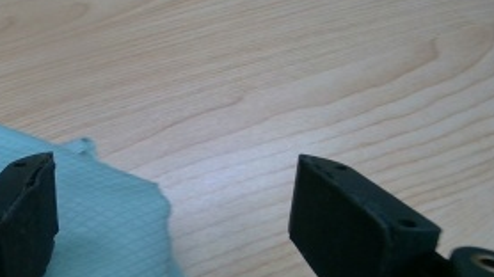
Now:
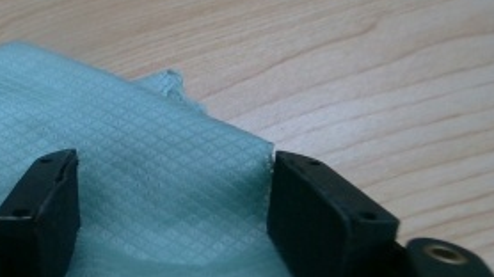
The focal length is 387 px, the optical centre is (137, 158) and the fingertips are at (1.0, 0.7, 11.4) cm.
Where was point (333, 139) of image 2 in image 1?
[206, 185]
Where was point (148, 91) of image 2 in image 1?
[67, 150]
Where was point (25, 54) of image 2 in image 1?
out of view
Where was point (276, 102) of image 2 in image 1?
[165, 156]
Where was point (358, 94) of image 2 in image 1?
[227, 151]
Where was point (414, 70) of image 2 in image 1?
[269, 131]
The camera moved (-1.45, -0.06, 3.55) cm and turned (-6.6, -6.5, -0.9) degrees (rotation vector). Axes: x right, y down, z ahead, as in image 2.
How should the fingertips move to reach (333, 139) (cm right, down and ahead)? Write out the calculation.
Same point in image 1: (206, 185)
Lens distortion: small
Without the rotation = (206, 185) rotated by (6.6, 6.5, 0.9) degrees = (252, 142)
Shift in x = 252 − 333 = -81 px
Pixels from centre = 252 − 137 = 115 px
Depth = (focal length × move right − pixels from centre × move ahead) ÷ shift = (387 × (-1.45) − 115 × 3.55) ÷ (-81) = (-561.15 − 408.25) ÷ (-81) = -969.4 ÷ (-81) = 12.0 cm
Right of the camera = (x − centre x) × depth ÷ focal length = (333 − 137) × 12.0 ÷ 387 = 6.1 cm
Down from the camera = (y − centre y) × depth ÷ focal length = (139 − 158) × 12.0 ÷ 387 = -0.6 cm
Offset = (right, down, depth) − fingertips = (6.1, -0.6, 12.0) − (1.0, 0.7, 11.4) = (5.1, -1.3, 0.6) cm
Is that point where the fingertips would close? no
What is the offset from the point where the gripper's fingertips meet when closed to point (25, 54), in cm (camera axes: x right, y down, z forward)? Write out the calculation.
Same point in image 1: out of view, so can't triangulate
Estimated depth ≈ 12.3 cm
Right of the camera = (x − centre x) × depth ÷ focal length = (25 − 137) × 12.3 ÷ 387 = -3.6 cm
Down from the camera = (y − centre y) × depth ÷ focal length = (54 − 158) × 12.3 ÷ 387 = -3.3 cm
Offset = (right, down, depth) − fingertips = (-3.6, -3.3, 12.3) − (1.0, 0.7, 11.4) = (-4.6, -4.0, 0.9) cm
Is that point where the fingertips would close? no
